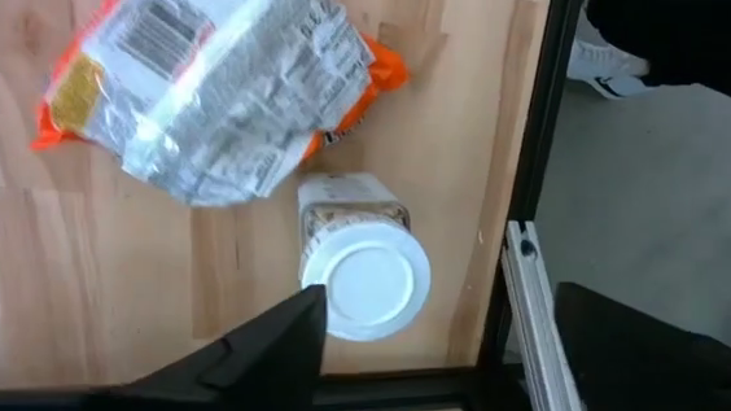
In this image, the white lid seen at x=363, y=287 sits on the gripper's left.
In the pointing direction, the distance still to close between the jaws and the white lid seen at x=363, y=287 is 2.7 cm.
